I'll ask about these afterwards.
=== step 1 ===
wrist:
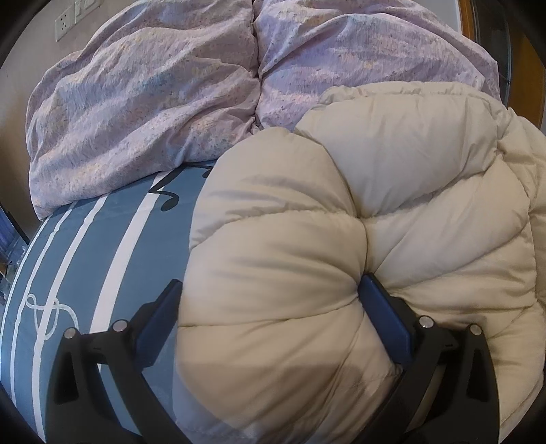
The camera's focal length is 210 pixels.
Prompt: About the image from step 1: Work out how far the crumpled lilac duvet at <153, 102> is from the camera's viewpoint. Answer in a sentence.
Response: From the look of it, the crumpled lilac duvet at <153, 102> is 23.4 centimetres from the camera.

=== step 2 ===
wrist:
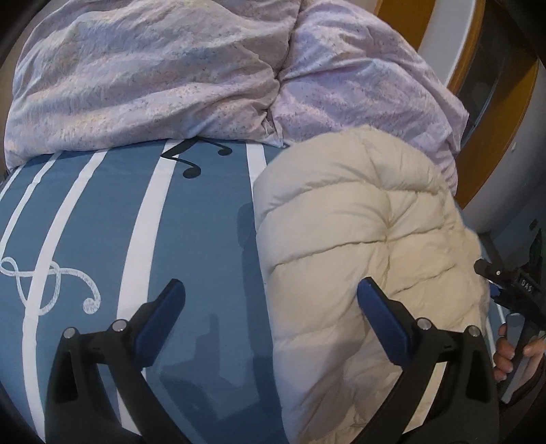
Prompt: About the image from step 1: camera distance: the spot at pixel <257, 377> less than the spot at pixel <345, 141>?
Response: yep

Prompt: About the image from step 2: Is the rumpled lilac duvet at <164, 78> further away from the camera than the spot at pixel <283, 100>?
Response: nope

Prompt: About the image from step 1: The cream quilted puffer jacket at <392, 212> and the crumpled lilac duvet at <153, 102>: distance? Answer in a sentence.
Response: The vector from the cream quilted puffer jacket at <392, 212> to the crumpled lilac duvet at <153, 102> has a length of 32.2 centimetres.

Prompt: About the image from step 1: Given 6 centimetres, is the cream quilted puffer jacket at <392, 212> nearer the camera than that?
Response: nope

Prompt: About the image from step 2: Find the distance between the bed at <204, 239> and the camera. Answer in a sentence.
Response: The camera's distance to the bed at <204, 239> comes out to 19.6 centimetres.

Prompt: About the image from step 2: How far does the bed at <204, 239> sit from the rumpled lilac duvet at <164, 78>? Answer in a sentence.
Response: The Euclidean distance from the rumpled lilac duvet at <164, 78> to the bed at <204, 239> measures 24.8 centimetres.

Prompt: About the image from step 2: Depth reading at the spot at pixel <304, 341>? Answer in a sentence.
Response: From the look of it, the spot at pixel <304, 341> is 10.9 centimetres from the camera.

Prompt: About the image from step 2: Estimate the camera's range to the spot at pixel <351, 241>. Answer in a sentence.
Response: From the look of it, the spot at pixel <351, 241> is 12.8 centimetres from the camera.

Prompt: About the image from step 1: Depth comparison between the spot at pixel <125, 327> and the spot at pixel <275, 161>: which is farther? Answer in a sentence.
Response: Depth comparison of the spot at pixel <125, 327> and the spot at pixel <275, 161>: the farther is the spot at pixel <275, 161>.

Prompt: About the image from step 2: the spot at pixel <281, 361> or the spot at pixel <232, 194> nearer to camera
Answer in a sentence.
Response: Of the spot at pixel <281, 361> and the spot at pixel <232, 194>, the one in front from the camera's view is the spot at pixel <281, 361>.

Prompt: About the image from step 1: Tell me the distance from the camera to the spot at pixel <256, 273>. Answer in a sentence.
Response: The range from the camera to the spot at pixel <256, 273> is 8.1 centimetres.

